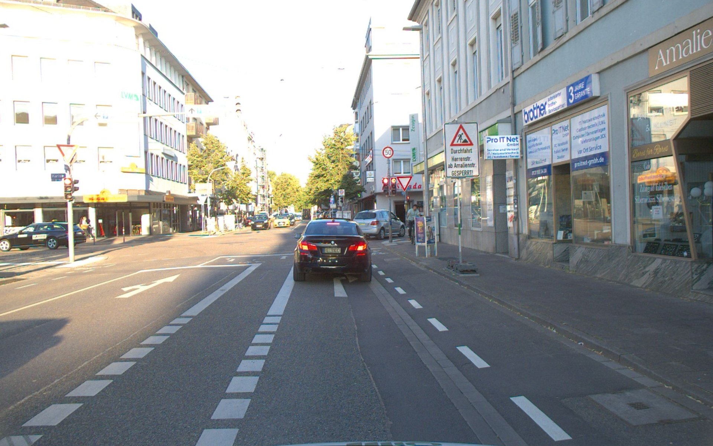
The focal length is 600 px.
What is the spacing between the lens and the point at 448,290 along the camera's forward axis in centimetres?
1187

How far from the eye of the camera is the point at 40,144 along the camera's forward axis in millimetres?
43646

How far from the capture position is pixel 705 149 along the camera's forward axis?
933 centimetres

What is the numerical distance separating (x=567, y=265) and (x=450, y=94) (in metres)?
12.9

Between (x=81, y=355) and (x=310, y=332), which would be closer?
(x=81, y=355)

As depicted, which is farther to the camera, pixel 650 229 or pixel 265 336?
pixel 650 229

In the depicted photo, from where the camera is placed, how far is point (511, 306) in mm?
9380

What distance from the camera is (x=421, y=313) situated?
378 inches

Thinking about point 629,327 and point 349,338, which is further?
point 349,338

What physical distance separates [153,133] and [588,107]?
4570 cm

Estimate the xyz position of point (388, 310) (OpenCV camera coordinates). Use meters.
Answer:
(0.44, 1.46, 10.05)

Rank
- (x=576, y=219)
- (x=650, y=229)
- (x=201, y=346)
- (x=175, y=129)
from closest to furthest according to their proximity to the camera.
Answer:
(x=201, y=346) → (x=650, y=229) → (x=576, y=219) → (x=175, y=129)

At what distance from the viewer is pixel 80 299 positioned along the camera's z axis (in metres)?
12.0

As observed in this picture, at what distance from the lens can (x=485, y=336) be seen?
749 centimetres

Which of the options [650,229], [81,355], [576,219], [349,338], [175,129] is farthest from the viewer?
[175,129]

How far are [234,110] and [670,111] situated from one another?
19.2 meters

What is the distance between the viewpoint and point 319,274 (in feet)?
46.3

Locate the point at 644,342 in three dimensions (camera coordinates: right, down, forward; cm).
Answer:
(301, 126, 641)

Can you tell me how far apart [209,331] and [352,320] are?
213cm

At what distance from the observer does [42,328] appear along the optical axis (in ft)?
27.8

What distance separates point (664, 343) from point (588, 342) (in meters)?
0.77

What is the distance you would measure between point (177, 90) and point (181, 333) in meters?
57.8

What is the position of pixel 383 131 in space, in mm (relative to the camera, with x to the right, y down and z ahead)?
(2078, -8277, 59308)
